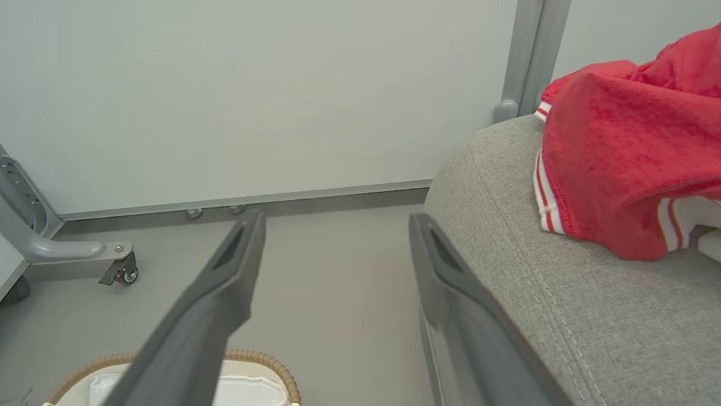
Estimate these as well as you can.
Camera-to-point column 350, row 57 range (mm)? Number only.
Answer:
590
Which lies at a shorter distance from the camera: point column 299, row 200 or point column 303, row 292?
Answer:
point column 303, row 292
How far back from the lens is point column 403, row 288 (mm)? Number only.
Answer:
648
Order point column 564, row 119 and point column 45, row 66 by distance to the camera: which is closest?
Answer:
point column 564, row 119
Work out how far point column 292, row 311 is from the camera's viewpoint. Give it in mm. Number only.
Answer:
620
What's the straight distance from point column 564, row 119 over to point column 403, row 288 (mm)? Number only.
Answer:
448
